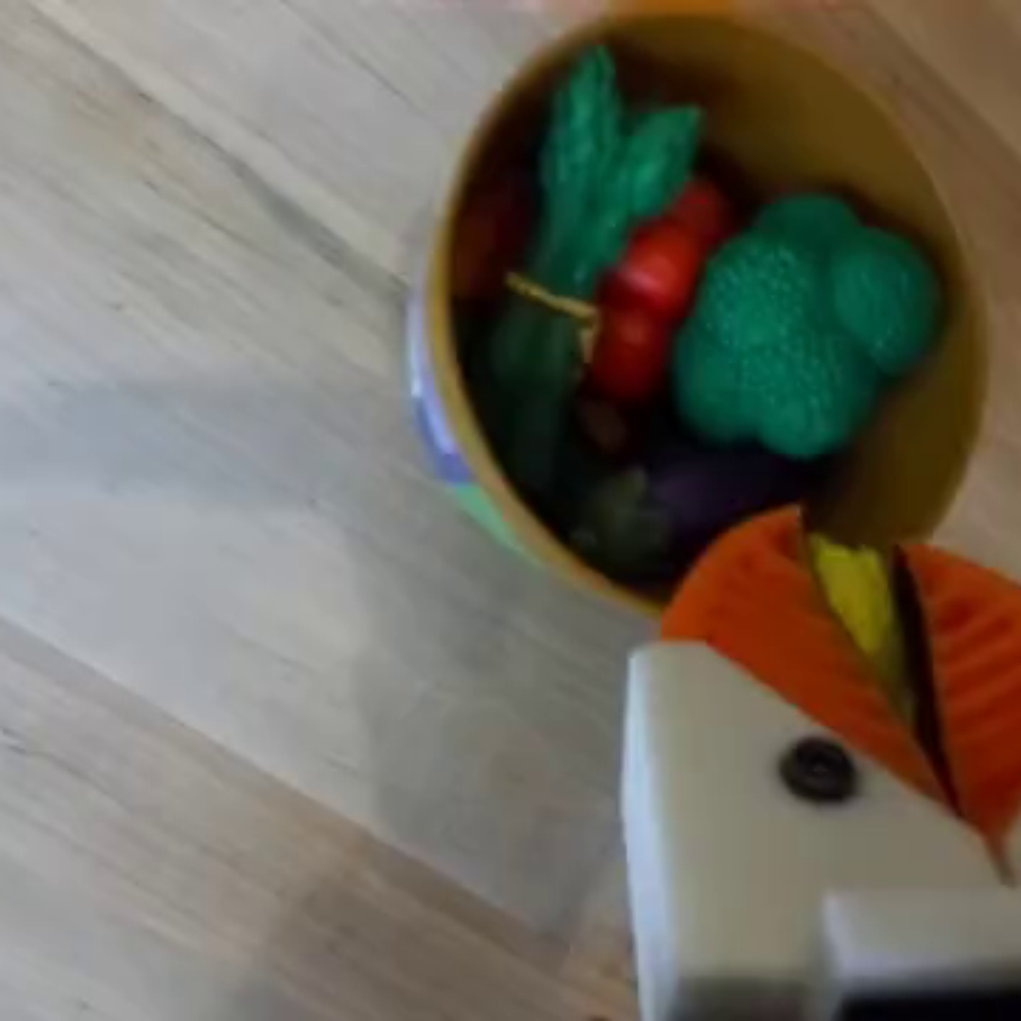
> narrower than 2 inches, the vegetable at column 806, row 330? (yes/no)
No.
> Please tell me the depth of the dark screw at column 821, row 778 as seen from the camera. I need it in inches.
4.6
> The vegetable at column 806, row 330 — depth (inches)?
9.6
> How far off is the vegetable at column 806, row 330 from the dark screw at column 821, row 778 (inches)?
5.9
